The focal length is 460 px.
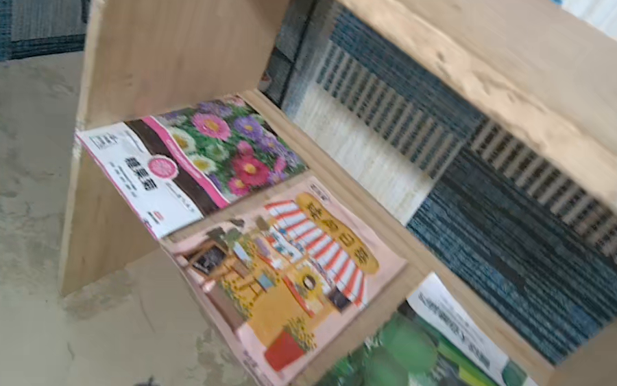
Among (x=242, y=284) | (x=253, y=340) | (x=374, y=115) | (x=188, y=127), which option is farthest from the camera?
(x=374, y=115)

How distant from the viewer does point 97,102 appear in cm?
35.4

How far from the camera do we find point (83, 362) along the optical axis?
1.525 feet

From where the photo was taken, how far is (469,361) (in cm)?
36.6

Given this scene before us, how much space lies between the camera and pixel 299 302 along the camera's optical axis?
0.337 m

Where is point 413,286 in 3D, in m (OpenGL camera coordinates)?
(0.087, -0.071, -0.399)

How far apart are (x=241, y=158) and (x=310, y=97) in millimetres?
267

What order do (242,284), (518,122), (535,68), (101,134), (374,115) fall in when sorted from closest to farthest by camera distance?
(518,122) → (535,68) → (242,284) → (101,134) → (374,115)

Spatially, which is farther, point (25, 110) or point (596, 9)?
point (25, 110)

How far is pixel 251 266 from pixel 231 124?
0.499ft

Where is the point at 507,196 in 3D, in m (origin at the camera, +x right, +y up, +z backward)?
(0.230, -0.002, -0.543)

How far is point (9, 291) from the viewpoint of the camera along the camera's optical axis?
1.569 ft

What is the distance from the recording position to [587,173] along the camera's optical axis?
6.15 inches

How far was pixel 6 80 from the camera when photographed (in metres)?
0.667

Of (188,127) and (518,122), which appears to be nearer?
(518,122)

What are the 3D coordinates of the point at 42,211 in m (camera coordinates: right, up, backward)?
(-0.320, -0.019, -0.551)

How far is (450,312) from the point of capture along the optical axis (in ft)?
1.296

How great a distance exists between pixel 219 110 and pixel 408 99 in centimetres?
25.0

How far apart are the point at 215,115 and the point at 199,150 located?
51 millimetres

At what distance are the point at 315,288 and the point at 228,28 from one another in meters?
0.226

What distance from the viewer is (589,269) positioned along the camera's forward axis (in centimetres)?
52.0

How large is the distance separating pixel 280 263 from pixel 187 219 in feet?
0.246
